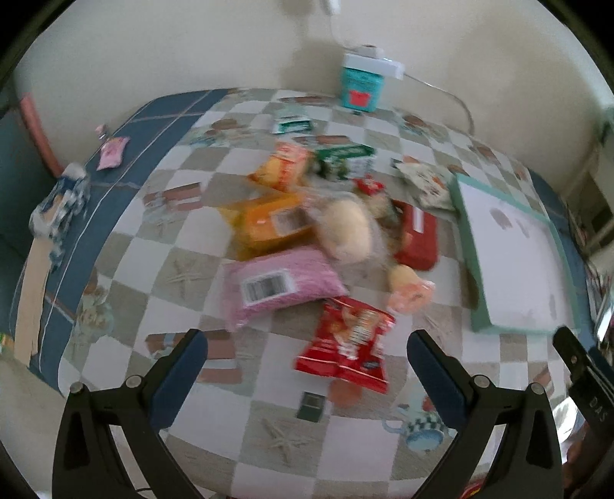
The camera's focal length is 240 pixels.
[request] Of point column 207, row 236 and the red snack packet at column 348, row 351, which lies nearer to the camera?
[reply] red snack packet at column 348, row 351
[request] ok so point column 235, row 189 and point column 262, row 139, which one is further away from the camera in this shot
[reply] point column 262, row 139
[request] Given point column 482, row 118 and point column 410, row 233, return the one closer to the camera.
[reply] point column 410, row 233
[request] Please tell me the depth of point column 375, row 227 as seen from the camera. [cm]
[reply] 21
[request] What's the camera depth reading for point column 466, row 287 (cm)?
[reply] 23
